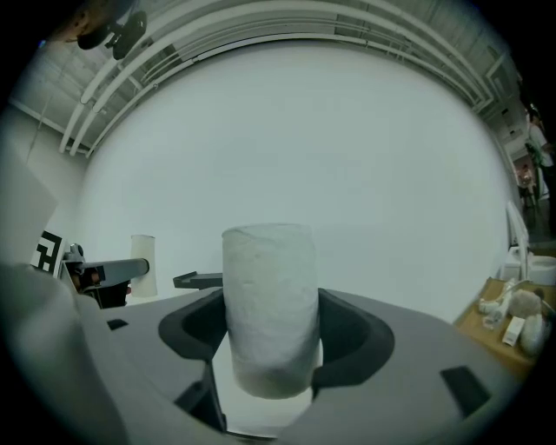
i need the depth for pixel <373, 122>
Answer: 0.338 meters.
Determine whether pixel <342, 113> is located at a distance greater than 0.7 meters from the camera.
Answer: No.
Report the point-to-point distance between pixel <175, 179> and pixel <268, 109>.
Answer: 0.411 meters.
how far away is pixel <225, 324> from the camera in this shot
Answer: 0.094 meters.
